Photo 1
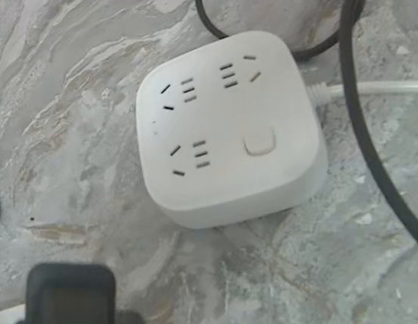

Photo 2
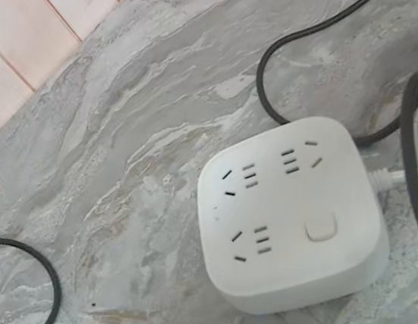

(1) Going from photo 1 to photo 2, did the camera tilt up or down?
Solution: up
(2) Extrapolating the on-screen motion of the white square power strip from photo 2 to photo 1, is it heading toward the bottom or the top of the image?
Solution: the top
